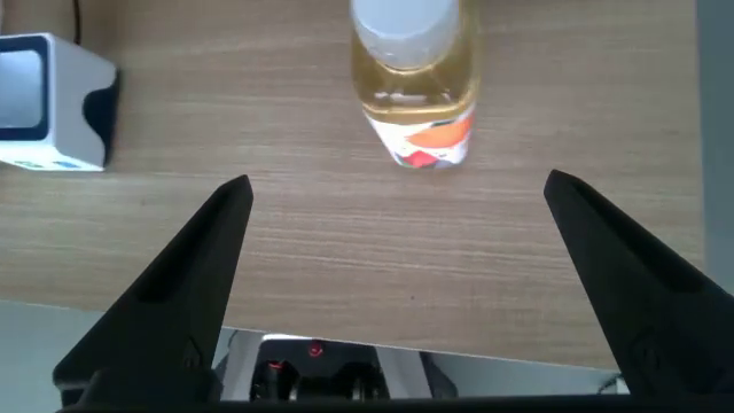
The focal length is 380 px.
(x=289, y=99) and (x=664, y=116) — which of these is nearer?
(x=664, y=116)

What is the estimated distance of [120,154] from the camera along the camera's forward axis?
1.269ft

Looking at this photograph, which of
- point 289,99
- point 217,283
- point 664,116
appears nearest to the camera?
point 217,283

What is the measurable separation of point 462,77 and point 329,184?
0.181 m

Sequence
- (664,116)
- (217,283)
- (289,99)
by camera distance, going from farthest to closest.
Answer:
(289,99), (664,116), (217,283)

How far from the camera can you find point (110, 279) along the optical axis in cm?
36.6

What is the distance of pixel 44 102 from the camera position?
13.09 inches

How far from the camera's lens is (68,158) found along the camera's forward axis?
352mm

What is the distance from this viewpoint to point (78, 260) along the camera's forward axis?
0.378 meters

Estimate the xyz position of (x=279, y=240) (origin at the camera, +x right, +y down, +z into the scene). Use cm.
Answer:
(-7.9, 3.2, 33.8)

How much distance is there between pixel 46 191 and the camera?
1.312 feet

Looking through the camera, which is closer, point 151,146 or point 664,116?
point 664,116

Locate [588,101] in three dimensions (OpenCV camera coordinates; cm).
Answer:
(17.9, -8.3, 30.1)

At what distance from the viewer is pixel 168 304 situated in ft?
0.250

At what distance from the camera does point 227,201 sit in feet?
0.355

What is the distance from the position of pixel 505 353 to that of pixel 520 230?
9.8cm

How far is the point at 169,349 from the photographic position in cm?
6.9

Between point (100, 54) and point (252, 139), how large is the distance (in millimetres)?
221

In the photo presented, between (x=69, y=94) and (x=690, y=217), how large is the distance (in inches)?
20.79

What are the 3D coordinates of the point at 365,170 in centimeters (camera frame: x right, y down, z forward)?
(-0.1, -3.0, 33.3)

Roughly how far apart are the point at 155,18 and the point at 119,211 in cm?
21.4

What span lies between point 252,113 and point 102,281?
0.224 m

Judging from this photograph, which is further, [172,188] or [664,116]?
[172,188]
